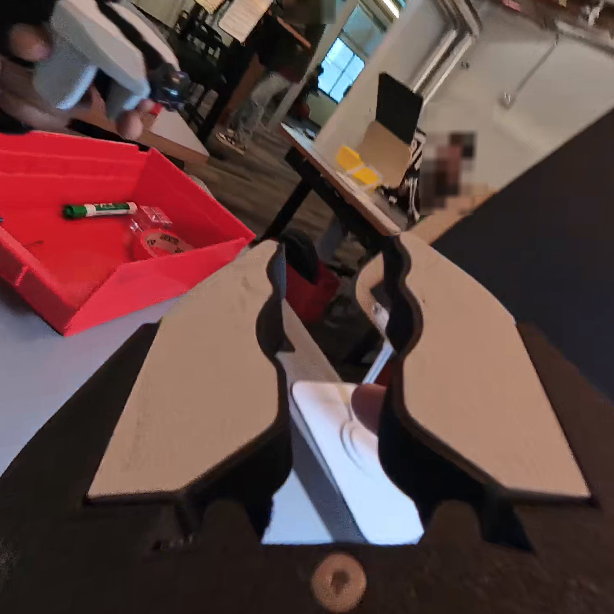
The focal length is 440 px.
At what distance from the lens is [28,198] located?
0.54 metres

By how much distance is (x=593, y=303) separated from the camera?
45.4 centimetres

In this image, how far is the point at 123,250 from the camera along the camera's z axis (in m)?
0.61

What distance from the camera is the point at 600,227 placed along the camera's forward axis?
48.1 centimetres

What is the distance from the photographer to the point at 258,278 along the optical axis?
0.355ft

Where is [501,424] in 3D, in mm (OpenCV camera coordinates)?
(32, 19, 71)

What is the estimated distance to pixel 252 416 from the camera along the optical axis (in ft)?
0.25

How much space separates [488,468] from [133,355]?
0.219 ft

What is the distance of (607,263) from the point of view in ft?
1.52

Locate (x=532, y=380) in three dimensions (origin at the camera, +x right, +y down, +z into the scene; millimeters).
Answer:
(41, 13, 78)

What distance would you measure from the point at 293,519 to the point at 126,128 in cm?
37.4

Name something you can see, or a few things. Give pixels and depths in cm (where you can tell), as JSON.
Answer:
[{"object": "red bin", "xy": [42, 259]}, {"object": "green marker", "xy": [99, 209], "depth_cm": 61.5}]

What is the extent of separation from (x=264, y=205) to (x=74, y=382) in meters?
3.29

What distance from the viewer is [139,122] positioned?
27.3 centimetres

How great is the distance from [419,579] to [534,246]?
533mm
